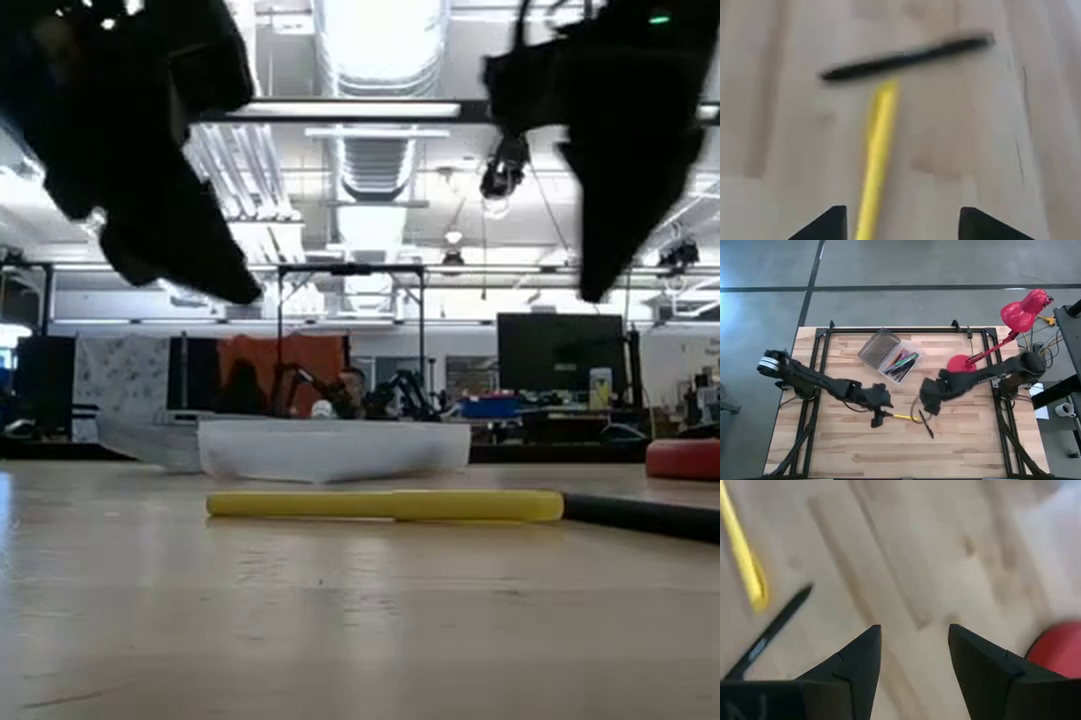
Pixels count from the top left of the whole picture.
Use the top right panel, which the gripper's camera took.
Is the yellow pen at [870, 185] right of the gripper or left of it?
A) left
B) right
A
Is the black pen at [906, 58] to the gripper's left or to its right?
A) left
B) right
B
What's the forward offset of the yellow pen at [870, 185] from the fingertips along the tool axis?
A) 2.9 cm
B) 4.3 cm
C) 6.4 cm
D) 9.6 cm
D
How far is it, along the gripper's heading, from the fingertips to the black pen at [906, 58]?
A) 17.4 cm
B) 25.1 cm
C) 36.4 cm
A
